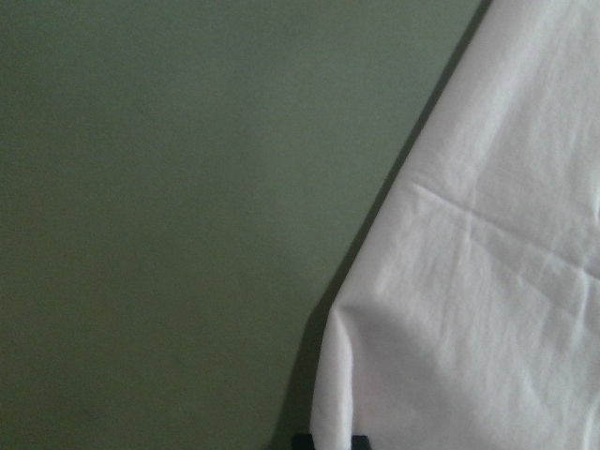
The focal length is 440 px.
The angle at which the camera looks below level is 83 deg.
